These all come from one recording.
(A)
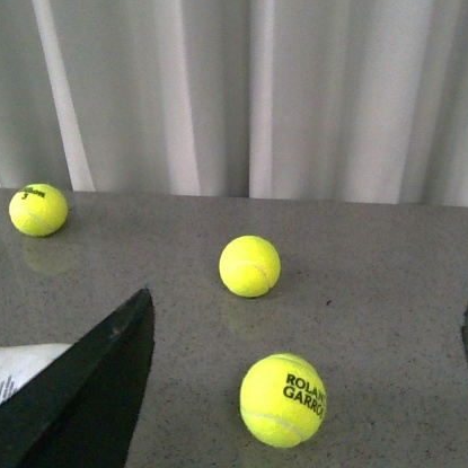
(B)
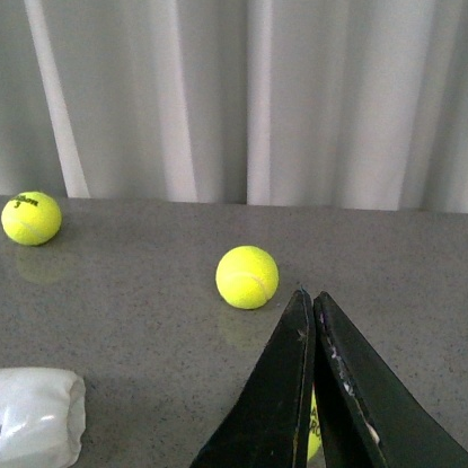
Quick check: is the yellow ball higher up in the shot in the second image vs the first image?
yes

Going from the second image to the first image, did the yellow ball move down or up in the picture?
down

